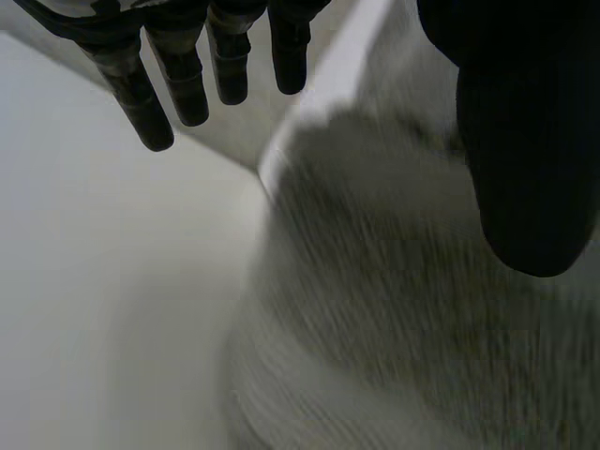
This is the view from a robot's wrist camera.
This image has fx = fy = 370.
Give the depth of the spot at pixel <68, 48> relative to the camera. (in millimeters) ~474 mm
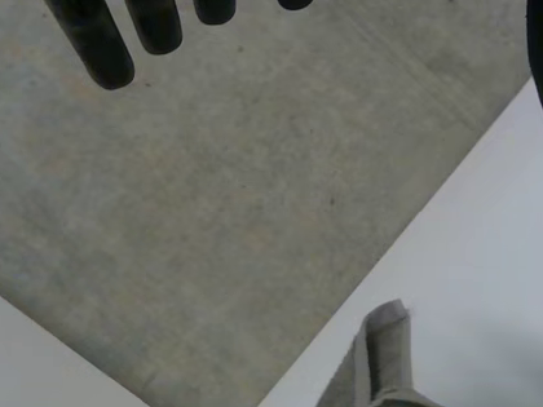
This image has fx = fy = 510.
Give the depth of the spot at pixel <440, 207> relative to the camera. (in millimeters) ~620 mm
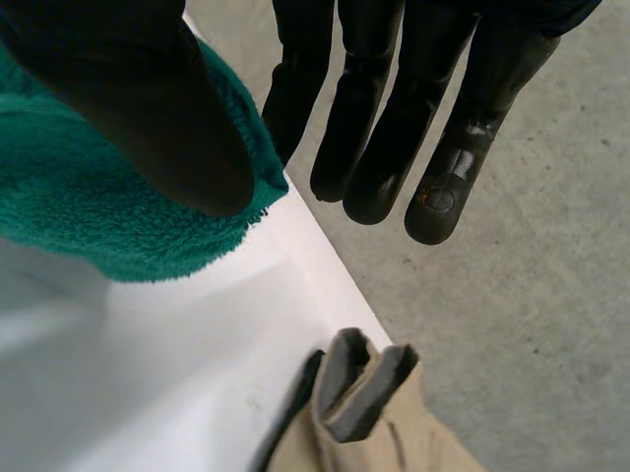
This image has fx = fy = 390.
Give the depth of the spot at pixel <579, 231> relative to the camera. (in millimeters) ~580 mm
